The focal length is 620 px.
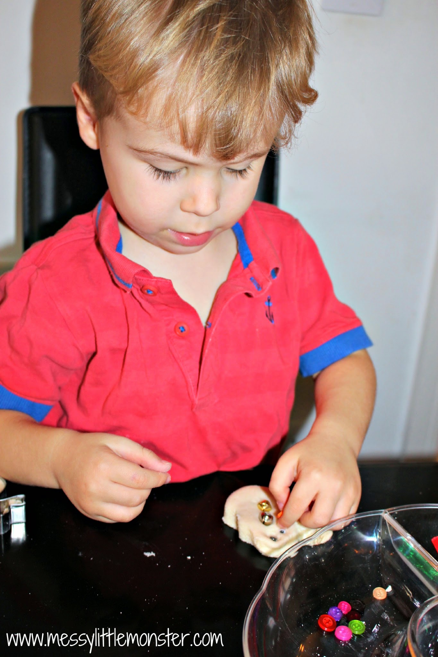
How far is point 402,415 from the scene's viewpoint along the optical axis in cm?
137

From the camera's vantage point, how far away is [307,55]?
1.98 feet

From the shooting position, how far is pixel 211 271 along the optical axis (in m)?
0.77

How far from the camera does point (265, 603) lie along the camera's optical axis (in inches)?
18.8

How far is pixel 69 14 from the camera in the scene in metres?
1.00

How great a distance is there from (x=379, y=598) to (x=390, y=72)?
85cm

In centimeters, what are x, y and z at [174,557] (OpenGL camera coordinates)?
(-4, -20, -54)

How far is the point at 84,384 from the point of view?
0.73m

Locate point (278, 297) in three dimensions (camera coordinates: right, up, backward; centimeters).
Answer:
(8, 4, -79)

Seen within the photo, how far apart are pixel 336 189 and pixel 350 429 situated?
546 mm

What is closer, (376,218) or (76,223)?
(76,223)

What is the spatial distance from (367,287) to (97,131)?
2.36 feet

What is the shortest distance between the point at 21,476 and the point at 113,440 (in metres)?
0.11

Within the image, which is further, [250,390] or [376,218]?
[376,218]

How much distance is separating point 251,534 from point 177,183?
0.33m

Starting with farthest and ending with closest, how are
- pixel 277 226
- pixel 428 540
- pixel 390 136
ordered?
pixel 390 136 > pixel 277 226 > pixel 428 540

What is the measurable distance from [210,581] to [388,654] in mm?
149

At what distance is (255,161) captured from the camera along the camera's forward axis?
62cm

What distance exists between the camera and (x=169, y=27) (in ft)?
1.69

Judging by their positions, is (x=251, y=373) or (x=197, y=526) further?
(x=251, y=373)

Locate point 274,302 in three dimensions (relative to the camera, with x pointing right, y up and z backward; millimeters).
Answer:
(71, 33, -790)

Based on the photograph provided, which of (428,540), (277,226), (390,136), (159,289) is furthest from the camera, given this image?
(390,136)

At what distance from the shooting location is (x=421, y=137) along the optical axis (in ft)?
3.60
